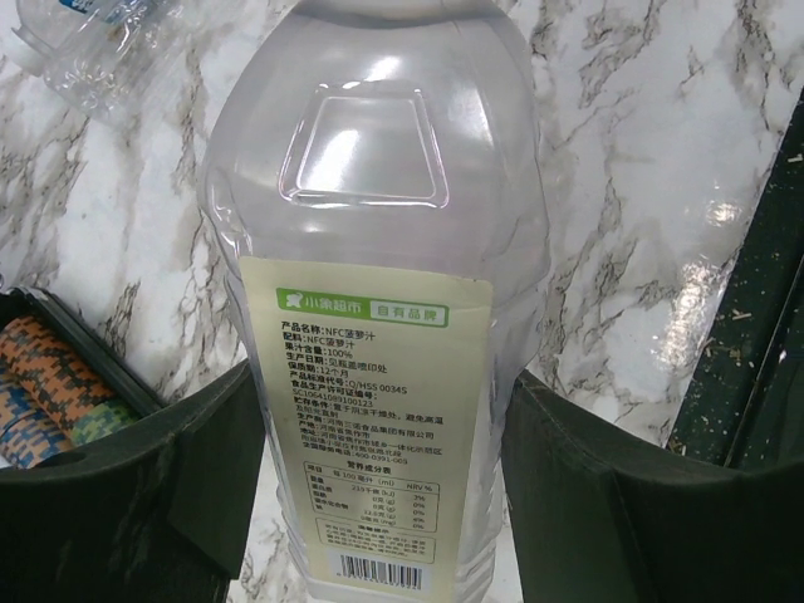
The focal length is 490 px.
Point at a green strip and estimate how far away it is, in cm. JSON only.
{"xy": [308, 302], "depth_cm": 10.0}
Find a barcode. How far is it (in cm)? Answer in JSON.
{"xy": [369, 570], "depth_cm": 15.6}
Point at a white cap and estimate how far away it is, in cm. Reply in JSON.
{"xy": [29, 62], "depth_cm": 38.2}
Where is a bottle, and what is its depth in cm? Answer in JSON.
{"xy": [372, 197], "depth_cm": 8.9}
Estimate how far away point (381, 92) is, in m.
0.089
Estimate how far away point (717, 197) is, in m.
0.288
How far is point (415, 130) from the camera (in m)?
0.088
